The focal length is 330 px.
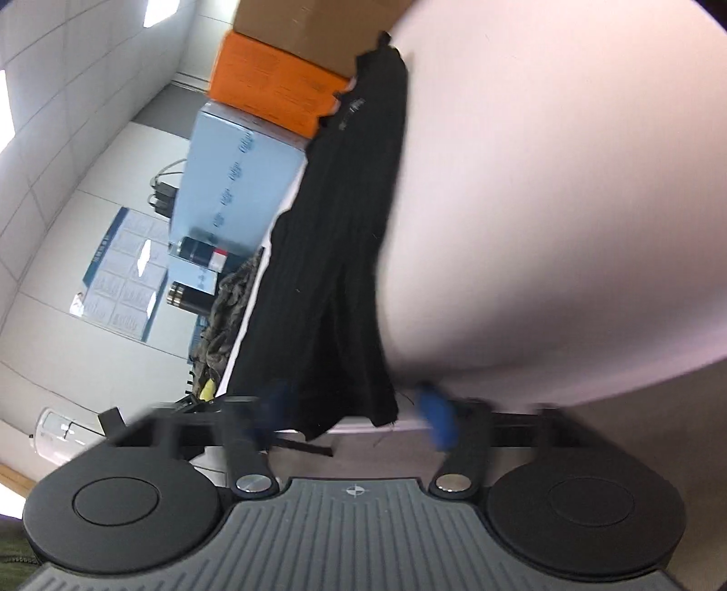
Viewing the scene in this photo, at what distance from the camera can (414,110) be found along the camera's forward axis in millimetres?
239

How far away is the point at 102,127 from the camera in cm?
248.5

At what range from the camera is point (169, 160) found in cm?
318.5

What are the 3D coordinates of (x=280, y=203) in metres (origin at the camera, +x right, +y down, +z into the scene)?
(-0.194, -0.284, 0.863)

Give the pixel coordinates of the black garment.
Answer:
(336, 237)

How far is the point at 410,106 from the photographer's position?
251 mm

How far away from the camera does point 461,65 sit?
0.593 feet

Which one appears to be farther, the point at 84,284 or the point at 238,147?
the point at 84,284

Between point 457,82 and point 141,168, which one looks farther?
point 141,168

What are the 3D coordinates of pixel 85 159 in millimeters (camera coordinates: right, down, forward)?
(-2792, -1574, 2461)

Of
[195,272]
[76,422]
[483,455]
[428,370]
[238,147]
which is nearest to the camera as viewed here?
[483,455]

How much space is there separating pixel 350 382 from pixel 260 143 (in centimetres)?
73.0

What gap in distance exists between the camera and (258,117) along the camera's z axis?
727mm

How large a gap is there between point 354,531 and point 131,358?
3.08 metres

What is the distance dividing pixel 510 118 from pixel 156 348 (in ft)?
10.10

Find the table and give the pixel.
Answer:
(545,205)

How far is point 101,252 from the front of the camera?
2.55 metres

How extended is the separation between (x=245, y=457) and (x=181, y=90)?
5211 mm

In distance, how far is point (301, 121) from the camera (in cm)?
71.5
